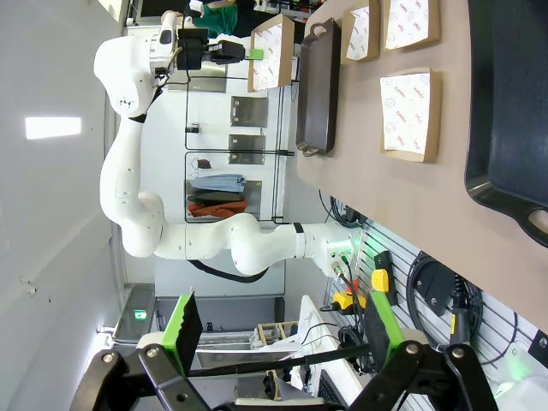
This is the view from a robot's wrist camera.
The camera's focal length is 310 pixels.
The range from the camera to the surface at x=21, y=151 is 165 centimetres.
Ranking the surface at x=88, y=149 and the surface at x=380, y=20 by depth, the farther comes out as the surface at x=88, y=149.
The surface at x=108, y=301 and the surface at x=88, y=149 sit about 194 centimetres from each other.
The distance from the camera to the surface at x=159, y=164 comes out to 407 centimetres.
